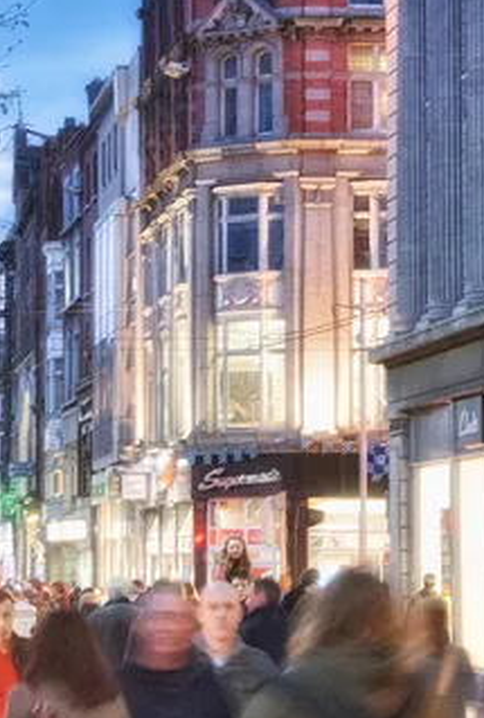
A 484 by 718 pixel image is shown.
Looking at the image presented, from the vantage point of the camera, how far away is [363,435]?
5635 cm

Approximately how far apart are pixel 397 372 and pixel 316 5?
23.6 metres

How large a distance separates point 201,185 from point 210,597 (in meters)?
54.6

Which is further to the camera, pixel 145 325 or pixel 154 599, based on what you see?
pixel 145 325

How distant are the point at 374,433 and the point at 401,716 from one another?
56.6 meters

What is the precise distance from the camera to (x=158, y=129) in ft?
244

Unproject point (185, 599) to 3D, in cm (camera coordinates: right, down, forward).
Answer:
(-23, 99, 1105)

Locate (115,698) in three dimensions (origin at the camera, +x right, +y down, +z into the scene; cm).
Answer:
(-48, 130, 1037)

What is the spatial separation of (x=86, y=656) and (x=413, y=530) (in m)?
34.4

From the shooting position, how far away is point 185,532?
71.0 m

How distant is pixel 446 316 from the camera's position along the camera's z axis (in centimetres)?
4138

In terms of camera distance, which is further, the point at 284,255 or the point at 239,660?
the point at 284,255

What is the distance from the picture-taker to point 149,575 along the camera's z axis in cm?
7897

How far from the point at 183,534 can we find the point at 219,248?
8.44 m

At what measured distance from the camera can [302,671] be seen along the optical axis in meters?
7.75

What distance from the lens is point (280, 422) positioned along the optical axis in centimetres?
6530

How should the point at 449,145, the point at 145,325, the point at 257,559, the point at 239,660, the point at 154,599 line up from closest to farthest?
the point at 154,599 < the point at 239,660 < the point at 449,145 < the point at 257,559 < the point at 145,325

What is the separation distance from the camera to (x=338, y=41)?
66.9 m

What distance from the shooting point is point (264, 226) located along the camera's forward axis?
66.7m

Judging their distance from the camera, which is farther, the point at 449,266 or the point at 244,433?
the point at 244,433

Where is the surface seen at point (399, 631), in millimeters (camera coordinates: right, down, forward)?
(463, 799, 7906)

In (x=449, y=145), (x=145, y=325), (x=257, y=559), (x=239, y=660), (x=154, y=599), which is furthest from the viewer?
(x=145, y=325)

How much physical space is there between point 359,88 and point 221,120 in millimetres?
3621
